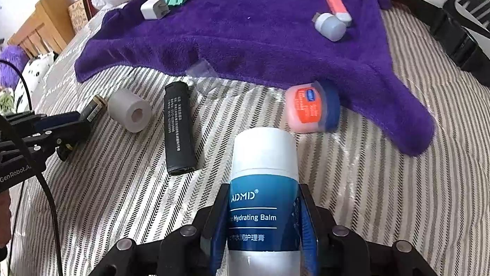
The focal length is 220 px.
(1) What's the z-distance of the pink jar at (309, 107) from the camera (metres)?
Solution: roughly 0.136 m
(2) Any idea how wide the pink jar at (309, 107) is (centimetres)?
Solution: roughly 3.7 cm
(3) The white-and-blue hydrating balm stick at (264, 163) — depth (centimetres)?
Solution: roughly 9.9 cm
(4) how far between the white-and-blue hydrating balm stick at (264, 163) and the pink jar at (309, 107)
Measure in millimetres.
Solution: roughly 56 mm
